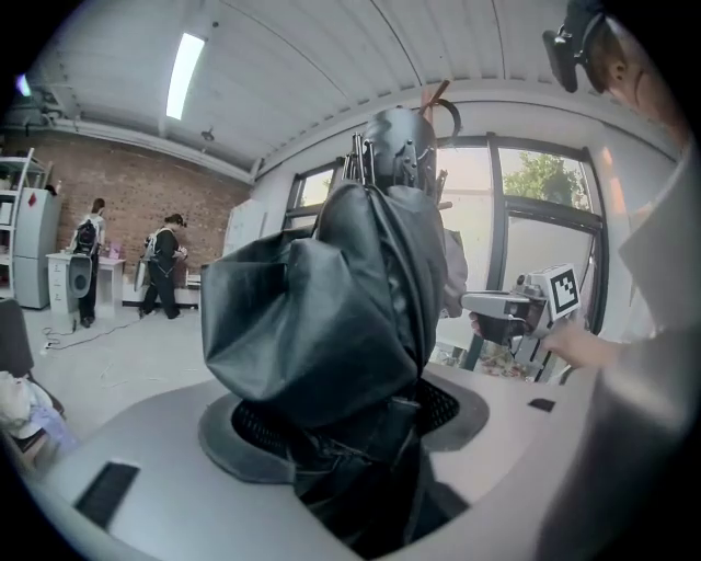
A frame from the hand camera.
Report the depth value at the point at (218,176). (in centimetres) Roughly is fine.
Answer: 223 cm
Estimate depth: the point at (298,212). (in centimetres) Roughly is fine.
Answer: 229 cm
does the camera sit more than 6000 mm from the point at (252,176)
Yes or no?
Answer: no
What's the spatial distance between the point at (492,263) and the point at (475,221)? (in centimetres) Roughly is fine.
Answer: 37 cm
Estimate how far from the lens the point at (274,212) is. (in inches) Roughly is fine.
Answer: 91 in
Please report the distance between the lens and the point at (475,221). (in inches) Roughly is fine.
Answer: 42 in
